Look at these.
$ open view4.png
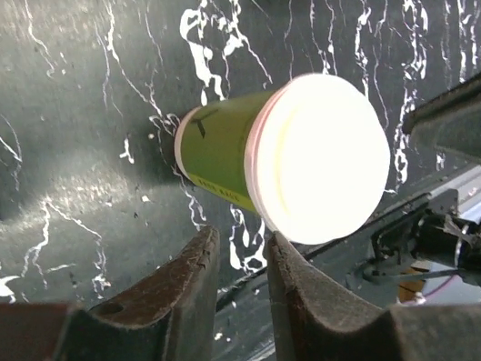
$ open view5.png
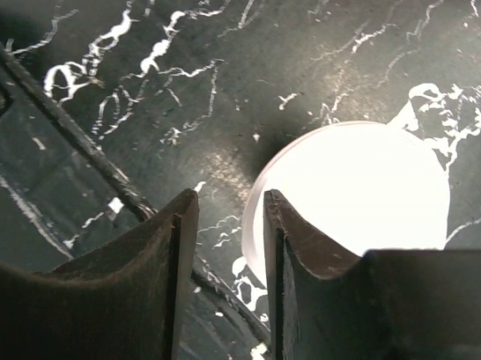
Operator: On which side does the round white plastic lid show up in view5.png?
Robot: right
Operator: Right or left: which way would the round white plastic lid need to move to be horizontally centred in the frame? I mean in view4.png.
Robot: left
